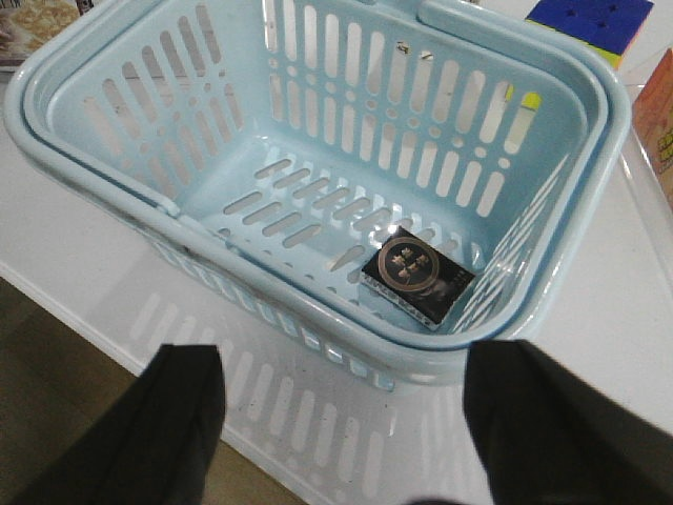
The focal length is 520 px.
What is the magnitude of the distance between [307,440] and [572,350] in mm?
215

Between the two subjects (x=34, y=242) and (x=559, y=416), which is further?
(x=34, y=242)

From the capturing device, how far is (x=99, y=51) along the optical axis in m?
0.33

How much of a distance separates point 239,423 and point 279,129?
0.27 m

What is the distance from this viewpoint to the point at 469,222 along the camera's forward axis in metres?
0.45

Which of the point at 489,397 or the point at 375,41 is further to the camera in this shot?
the point at 375,41

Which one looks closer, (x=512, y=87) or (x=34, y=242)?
(x=512, y=87)

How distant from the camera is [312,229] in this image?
0.46m

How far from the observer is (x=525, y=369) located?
102mm

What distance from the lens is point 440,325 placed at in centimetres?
38.7

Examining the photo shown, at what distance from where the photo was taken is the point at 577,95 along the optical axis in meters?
0.31

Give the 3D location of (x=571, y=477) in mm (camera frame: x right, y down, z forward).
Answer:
(36, 35, 78)

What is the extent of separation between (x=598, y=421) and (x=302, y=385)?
0.33m

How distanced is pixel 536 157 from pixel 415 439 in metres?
0.21

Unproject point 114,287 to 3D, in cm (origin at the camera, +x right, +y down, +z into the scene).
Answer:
(-18.5, 4.0, 43.9)

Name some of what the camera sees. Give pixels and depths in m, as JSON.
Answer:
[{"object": "tissue", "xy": [417, 274], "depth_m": 0.402}]

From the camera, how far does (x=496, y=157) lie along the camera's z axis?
1.255 ft

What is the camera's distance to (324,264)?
43.7cm
